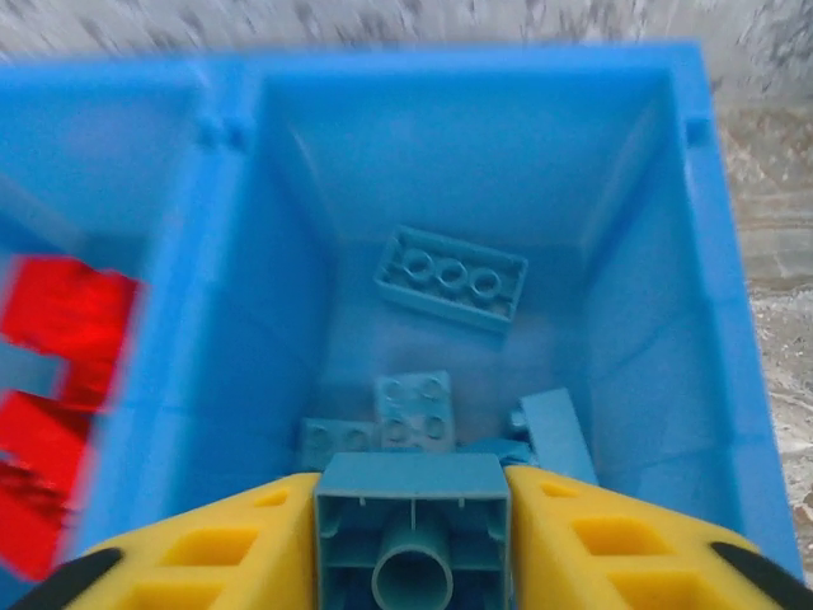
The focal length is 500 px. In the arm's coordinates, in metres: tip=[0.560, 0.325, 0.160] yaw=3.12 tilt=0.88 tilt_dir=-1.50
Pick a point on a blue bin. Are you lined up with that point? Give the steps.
Blue bin: at (563, 158)
Going straight down, the gripper lands at: (413, 493)
Error right in the picture ≈ 0.053 m
Error up in the picture ≈ 0.123 m
Picture right, in the arm's axes = (cos(yaw), sin(yaw)) = (cos(3.12), sin(3.12)) = (-1.000, 0.022)
Picture up, in the arm's axes = (-sin(yaw), cos(yaw)) = (-0.022, -1.000)
Move = error right * picture right + error up * picture up = 0.053 * (-1.000, 0.022) + 0.123 * (-0.022, -1.000) = (-0.056, -0.122) m
Target = tip + move = (0.560, 0.325) + (-0.056, -0.122) = (0.504, 0.203) m
Length of the move = sqrt((-0.056)^2 + (-0.122)^2) = 0.134 m
Lined up (within 0.02 m)? 0.134 >= 0.02, so no
